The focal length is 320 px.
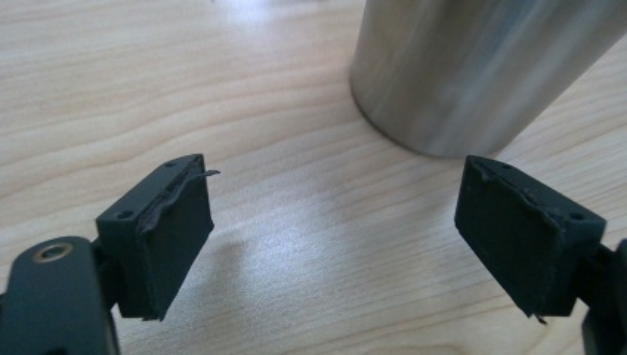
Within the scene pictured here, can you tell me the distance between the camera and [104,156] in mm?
135

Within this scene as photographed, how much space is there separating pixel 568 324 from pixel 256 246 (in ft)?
0.372

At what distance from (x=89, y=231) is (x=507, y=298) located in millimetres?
158

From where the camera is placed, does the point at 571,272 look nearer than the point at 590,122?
Yes

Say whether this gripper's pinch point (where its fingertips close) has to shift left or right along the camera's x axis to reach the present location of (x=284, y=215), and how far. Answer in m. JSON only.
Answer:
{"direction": "left", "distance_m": 0.021}

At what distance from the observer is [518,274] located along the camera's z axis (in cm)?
7.7

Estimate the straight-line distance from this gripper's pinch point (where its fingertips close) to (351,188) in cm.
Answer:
2.5

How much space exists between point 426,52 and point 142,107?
4.93 inches

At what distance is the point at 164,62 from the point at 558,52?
0.165 metres

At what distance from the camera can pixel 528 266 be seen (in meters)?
0.074

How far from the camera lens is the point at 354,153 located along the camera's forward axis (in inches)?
5.67

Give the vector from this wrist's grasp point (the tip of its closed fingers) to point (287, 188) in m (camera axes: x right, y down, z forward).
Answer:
(-0.021, 0.003, 0.022)

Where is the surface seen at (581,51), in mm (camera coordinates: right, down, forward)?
(80, -38, 95)

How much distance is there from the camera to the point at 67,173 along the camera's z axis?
0.428ft

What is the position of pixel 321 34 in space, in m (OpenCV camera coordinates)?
(0.005, -0.081, 0.181)

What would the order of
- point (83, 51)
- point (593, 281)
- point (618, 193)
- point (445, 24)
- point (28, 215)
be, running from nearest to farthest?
point (593, 281) < point (445, 24) < point (28, 215) < point (618, 193) < point (83, 51)

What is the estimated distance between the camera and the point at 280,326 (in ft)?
0.355

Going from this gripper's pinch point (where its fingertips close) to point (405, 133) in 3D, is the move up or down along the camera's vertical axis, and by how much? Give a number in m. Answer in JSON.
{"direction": "up", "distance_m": 0.021}

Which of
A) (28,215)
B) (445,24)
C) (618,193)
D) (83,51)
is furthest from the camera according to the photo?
(83,51)

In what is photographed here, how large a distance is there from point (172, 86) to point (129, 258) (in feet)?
0.370

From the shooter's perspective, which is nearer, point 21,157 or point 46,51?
point 21,157

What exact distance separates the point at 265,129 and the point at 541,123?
137 mm

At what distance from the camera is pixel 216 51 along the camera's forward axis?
17.0 centimetres

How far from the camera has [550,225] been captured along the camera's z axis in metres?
0.068

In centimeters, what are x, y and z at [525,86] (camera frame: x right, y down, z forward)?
(7.1, -3.0, 10.6)

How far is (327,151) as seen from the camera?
0.471ft

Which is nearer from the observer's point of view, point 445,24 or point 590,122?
point 445,24
